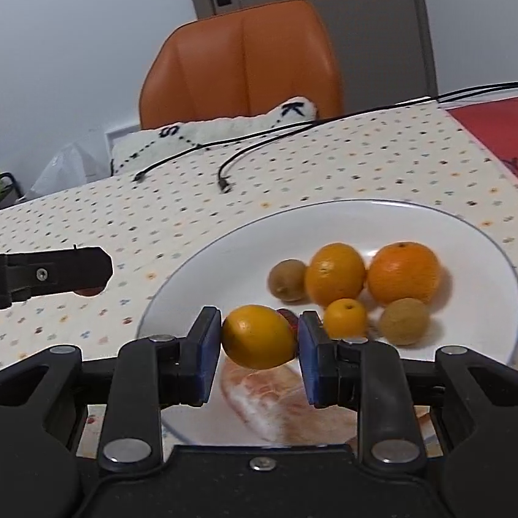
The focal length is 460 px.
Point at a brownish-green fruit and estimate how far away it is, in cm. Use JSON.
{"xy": [404, 323], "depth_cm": 22.3}
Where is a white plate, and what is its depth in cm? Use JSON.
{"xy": [476, 309], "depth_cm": 22.1}
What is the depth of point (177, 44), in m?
1.00
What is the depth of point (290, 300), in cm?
28.2
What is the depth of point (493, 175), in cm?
36.9
